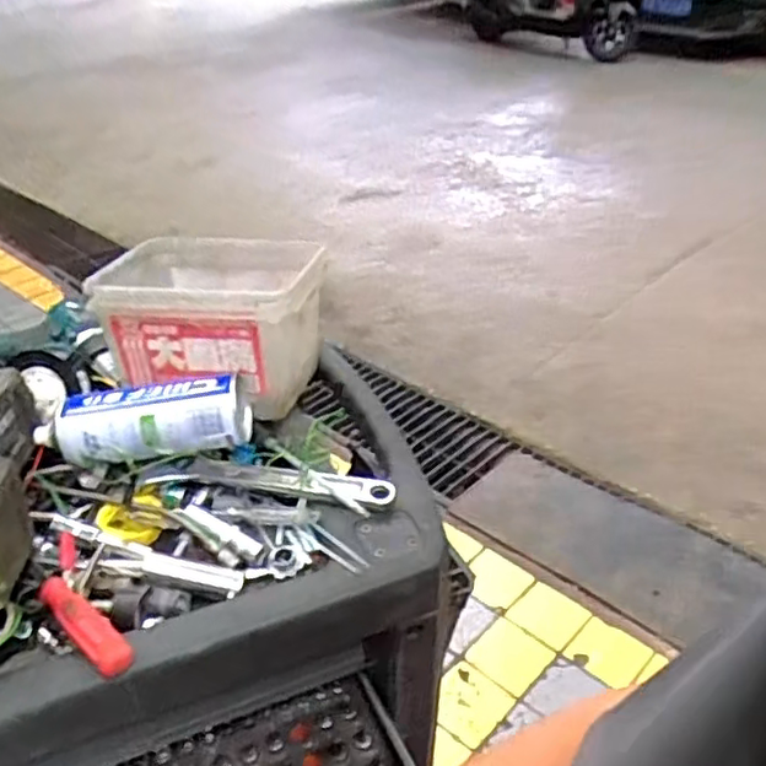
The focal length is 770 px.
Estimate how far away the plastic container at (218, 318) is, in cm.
77.5
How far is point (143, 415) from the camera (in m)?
0.657
